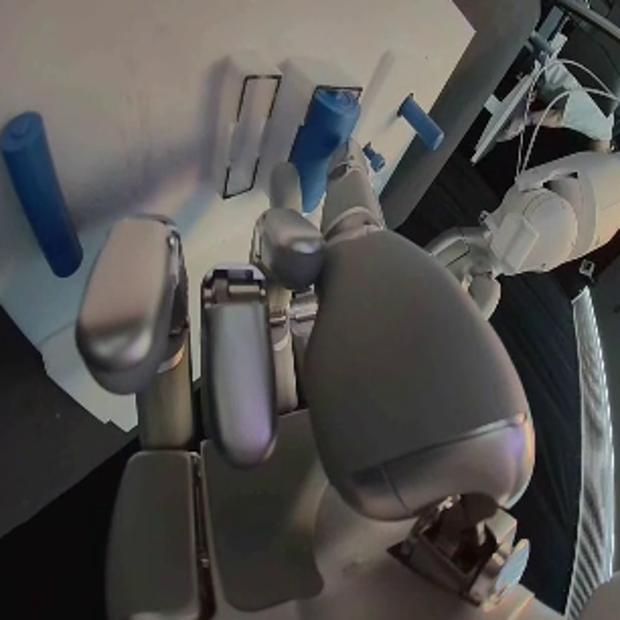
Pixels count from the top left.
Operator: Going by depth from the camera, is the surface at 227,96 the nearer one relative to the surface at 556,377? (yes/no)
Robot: Yes.
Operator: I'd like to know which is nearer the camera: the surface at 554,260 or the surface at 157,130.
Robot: The closer one is the surface at 157,130.
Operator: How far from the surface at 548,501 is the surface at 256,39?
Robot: It comes to 1646 mm.
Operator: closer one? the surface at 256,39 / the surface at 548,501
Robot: It's the surface at 256,39.
